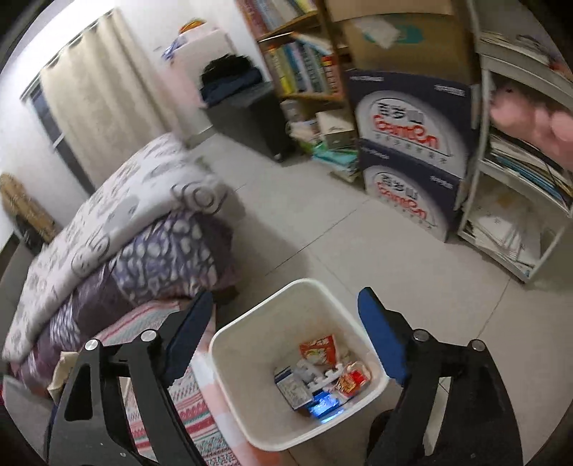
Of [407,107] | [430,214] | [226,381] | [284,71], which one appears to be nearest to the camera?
[226,381]

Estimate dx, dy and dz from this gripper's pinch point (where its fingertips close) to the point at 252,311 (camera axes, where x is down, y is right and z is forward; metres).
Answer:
(0.090, -0.057, 0.214)

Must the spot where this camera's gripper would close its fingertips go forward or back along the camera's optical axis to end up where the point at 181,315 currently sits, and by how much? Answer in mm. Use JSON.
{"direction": "back", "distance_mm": 39}

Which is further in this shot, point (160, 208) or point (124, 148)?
point (124, 148)

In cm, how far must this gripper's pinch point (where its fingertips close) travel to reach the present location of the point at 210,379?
27.7

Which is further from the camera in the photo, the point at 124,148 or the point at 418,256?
the point at 124,148

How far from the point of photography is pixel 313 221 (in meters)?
0.812

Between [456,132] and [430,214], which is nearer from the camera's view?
[456,132]

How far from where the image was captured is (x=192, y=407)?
0.250m

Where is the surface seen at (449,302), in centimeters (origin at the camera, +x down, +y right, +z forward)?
(18.3, 43.6, 45.0)

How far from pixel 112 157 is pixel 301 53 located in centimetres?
220.4

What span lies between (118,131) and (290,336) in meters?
2.485

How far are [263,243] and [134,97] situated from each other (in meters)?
2.146

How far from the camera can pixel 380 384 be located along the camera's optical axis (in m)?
0.211

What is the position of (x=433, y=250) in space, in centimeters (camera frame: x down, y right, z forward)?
(5.0, 44.3, 56.2)

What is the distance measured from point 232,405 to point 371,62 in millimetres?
776

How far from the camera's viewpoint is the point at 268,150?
3.663 ft

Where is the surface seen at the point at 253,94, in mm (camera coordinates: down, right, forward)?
(-758, -180, 1023)

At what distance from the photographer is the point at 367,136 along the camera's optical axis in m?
0.609

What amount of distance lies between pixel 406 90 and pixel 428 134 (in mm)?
118

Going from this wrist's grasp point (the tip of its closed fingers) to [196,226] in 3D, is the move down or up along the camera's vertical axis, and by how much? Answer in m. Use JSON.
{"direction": "up", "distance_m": 0.056}

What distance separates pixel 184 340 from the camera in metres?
0.081

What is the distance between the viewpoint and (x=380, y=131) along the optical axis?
54.7cm

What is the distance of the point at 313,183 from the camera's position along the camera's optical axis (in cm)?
96.5

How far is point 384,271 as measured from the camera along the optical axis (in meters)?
0.589

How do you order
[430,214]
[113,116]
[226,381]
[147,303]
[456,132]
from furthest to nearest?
[113,116] > [430,214] > [147,303] > [456,132] > [226,381]

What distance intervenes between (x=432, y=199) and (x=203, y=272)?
62.4 centimetres
